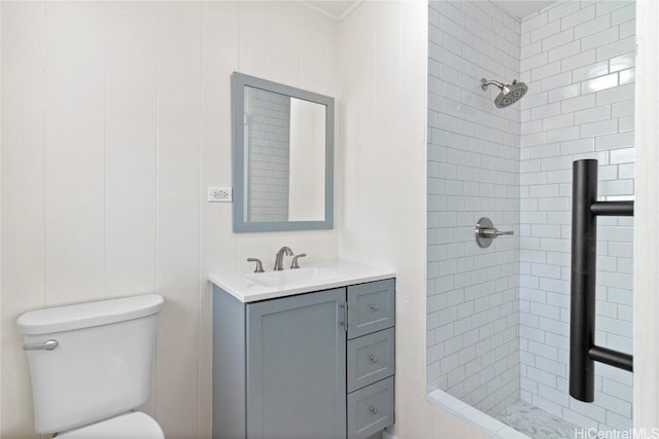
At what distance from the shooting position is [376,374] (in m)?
1.67

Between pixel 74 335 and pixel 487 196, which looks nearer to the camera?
pixel 74 335

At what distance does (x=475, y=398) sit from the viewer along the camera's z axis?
1.85 metres

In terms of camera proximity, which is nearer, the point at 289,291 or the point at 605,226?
the point at 289,291

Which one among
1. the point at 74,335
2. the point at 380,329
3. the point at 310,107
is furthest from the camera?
the point at 310,107

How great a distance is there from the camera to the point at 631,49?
1.76m

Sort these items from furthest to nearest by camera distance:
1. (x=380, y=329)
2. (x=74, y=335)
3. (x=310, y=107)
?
(x=310, y=107), (x=380, y=329), (x=74, y=335)

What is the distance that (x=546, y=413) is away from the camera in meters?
2.05

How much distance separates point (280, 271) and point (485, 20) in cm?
190

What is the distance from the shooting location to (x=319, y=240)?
207cm

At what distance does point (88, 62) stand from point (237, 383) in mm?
1510

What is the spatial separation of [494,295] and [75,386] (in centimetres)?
214

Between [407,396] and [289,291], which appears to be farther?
[407,396]

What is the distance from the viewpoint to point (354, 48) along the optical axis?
203 centimetres

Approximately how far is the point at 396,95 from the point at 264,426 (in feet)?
5.55

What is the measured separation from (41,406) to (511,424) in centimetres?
230

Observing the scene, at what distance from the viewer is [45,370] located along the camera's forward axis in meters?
1.19

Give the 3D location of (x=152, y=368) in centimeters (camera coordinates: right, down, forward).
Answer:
(-80, 68, 149)

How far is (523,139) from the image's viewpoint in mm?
2219

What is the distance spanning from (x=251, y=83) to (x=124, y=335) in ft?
4.46

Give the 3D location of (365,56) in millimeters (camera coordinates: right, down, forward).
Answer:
(212, -979, 1956)

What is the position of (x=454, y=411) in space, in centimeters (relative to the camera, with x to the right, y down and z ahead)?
(56, 87, 147)

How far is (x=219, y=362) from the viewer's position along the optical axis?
158cm
